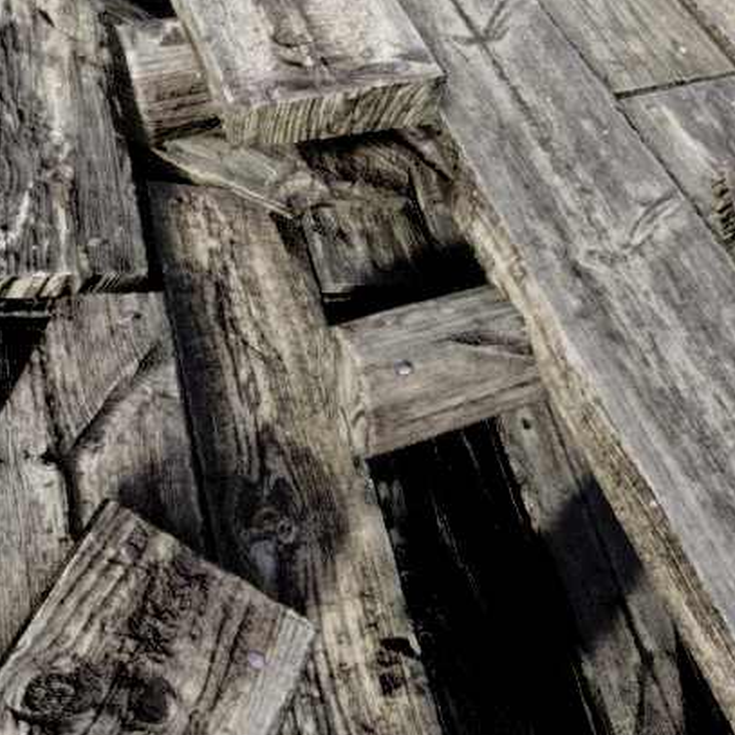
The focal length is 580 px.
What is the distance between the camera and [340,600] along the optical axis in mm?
1679

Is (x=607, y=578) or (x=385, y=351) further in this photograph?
(x=607, y=578)

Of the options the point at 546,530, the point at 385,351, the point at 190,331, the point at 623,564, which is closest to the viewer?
the point at 385,351

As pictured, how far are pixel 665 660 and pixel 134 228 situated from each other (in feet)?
7.79

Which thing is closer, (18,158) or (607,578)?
(18,158)

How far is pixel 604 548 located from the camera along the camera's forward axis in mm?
2326

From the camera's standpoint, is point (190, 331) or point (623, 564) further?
point (623, 564)

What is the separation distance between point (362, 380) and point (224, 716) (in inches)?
29.5

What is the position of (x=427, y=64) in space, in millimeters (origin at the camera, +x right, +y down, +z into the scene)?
(145, -771, 1441)

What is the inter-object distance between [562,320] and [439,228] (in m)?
1.12

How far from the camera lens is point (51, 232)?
1.41 m

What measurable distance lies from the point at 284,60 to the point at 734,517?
1.42 metres

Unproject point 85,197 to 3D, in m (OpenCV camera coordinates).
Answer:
(-0.78, -0.47, 1.49)

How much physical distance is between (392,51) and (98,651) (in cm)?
151

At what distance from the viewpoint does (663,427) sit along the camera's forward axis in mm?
1350

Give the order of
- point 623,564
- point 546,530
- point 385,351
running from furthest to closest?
1. point 623,564
2. point 546,530
3. point 385,351

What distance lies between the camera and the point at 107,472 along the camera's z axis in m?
1.31

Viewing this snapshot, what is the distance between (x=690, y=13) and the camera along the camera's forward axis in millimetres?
2098

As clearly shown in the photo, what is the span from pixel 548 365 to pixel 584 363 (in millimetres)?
104

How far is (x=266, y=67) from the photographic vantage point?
1332 millimetres

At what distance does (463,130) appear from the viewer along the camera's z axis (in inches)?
62.7

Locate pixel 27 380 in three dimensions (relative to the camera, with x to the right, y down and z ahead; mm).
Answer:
(-788, 29, 1263)

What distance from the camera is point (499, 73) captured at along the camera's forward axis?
1.71 metres
